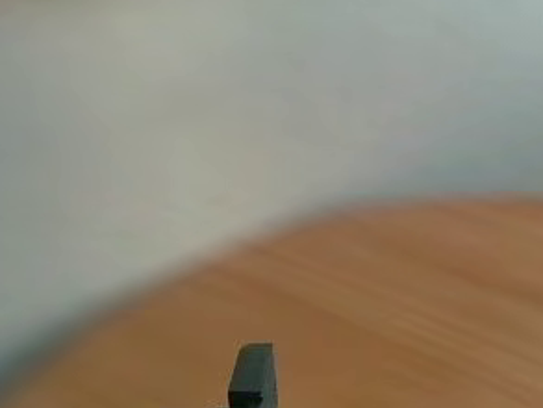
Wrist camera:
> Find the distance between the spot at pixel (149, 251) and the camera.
Depth: 21.6 inches.
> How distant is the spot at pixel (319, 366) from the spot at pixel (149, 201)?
They're about 7.0 inches apart.
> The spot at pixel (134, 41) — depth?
Looks like 19.0 inches.
